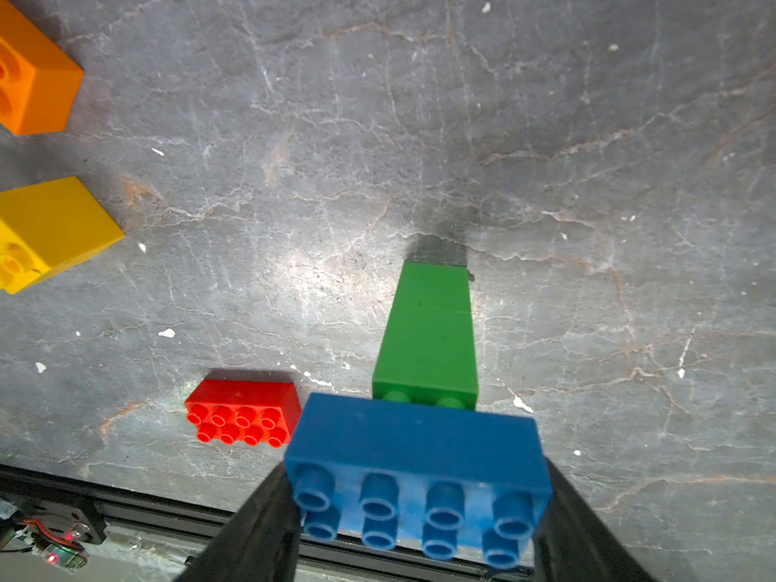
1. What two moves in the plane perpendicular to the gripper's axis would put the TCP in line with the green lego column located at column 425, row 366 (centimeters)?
right: 0.3 cm; up: 2.2 cm
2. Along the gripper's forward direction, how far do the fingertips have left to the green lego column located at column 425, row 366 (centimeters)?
1.9 cm
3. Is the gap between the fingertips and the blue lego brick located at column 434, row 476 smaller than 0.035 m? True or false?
true
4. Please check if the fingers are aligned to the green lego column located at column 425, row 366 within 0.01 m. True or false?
false
